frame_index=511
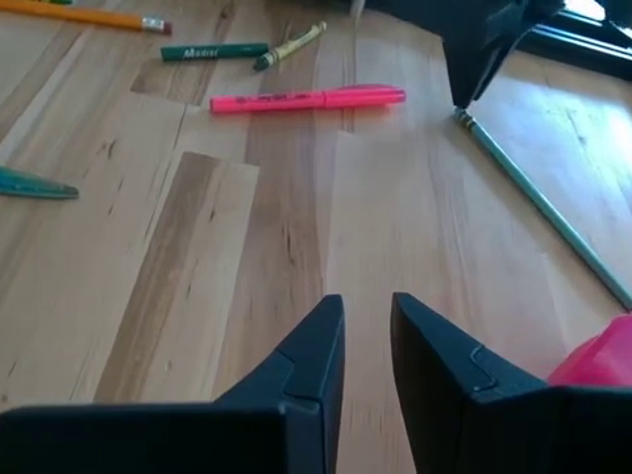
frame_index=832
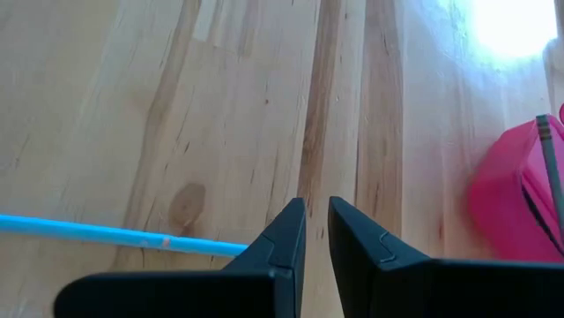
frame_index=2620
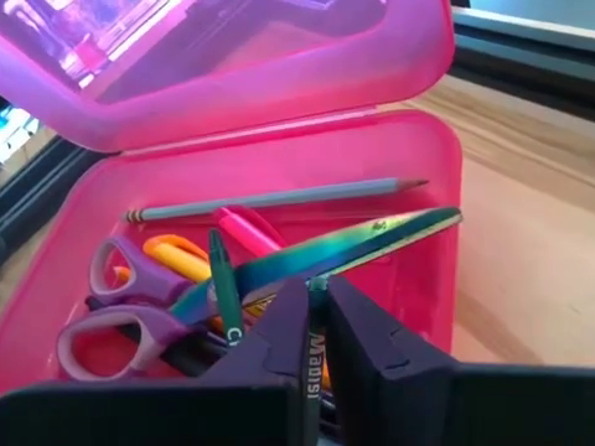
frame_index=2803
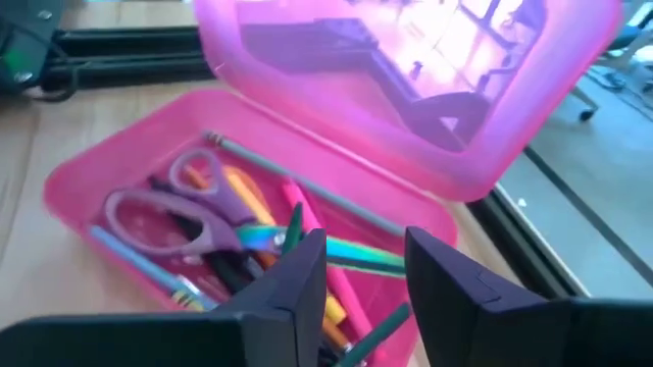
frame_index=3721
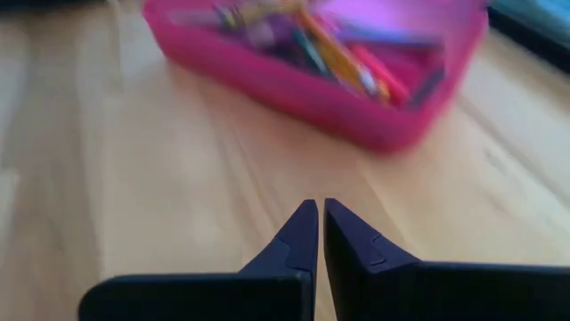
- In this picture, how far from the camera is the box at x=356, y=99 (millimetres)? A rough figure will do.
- roughly 147 millimetres
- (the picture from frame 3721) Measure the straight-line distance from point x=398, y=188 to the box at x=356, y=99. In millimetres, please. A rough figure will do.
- roughly 53 millimetres
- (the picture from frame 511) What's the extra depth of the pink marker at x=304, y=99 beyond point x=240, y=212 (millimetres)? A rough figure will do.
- roughly 55 millimetres
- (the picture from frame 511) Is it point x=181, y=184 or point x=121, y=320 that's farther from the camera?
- point x=181, y=184
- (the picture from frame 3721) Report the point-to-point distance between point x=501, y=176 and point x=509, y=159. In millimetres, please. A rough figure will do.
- roughly 17 millimetres
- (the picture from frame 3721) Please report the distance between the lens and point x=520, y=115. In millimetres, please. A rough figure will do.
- roughly 193 millimetres
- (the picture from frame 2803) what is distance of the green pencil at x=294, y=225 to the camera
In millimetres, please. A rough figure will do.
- roughly 191 millimetres
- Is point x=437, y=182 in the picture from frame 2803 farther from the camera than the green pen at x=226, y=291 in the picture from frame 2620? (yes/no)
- yes
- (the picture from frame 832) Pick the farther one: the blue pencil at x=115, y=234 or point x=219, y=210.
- point x=219, y=210
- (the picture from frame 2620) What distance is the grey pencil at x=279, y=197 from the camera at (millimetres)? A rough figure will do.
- roughly 195 millimetres
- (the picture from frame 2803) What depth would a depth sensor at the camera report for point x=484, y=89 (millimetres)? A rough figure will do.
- roughly 162 millimetres
